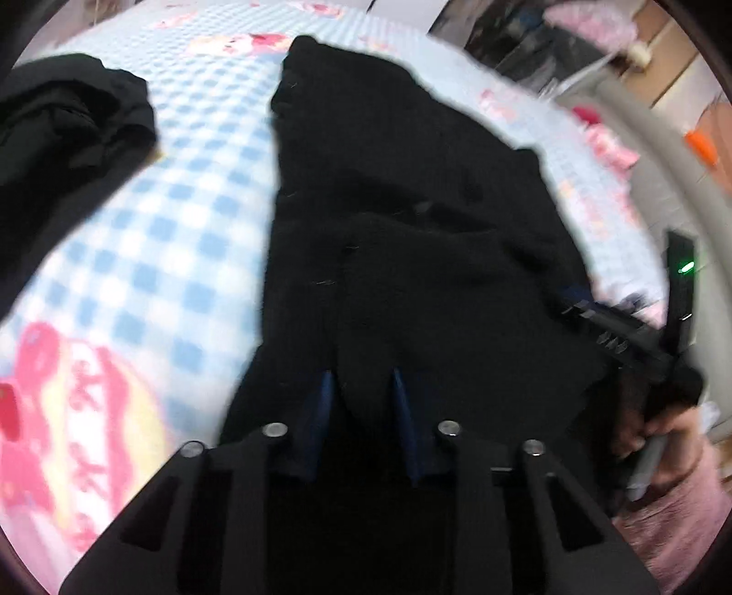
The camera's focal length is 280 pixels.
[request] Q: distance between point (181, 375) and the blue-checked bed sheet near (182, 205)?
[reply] Approximately 9.4 centimeters
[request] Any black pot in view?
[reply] No
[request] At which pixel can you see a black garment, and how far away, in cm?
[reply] (411, 182), 19.3 centimeters
